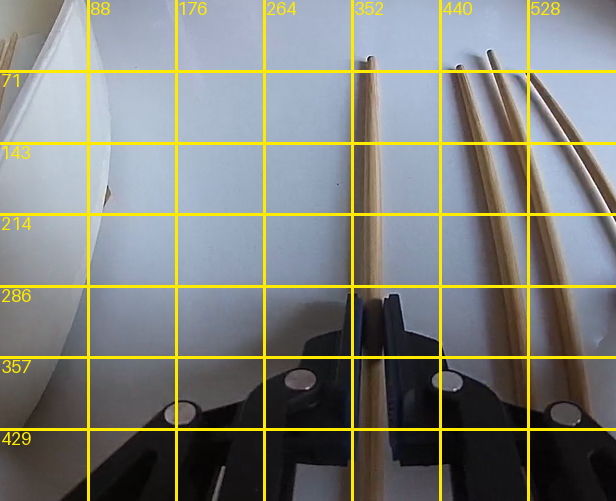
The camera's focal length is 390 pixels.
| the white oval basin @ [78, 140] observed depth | 11.1 centimetres |
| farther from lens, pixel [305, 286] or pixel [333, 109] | pixel [333, 109] |
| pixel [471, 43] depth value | 17.9 centimetres |
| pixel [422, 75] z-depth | 17.1 centimetres |
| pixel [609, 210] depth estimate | 13.7 centimetres |
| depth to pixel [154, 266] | 14.6 centimetres |
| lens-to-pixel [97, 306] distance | 14.2 centimetres |
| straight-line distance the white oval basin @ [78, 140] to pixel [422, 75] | 15.7 centimetres |
